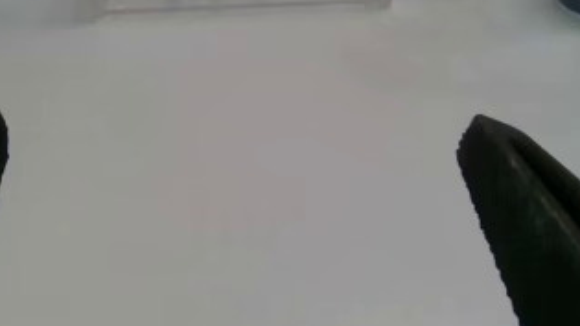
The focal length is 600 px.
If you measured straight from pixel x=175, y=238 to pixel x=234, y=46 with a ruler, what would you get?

18.4 cm.

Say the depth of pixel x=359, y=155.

35.2 cm.

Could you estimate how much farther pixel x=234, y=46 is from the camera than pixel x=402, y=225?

11.6 cm.

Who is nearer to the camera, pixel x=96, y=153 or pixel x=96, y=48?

Pixel x=96, y=153.

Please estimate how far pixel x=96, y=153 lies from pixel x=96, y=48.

11.7 cm.

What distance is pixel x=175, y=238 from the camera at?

29.3 cm.

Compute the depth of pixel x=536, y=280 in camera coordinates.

10.0 cm.

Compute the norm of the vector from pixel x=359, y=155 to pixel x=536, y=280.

25.3 cm.

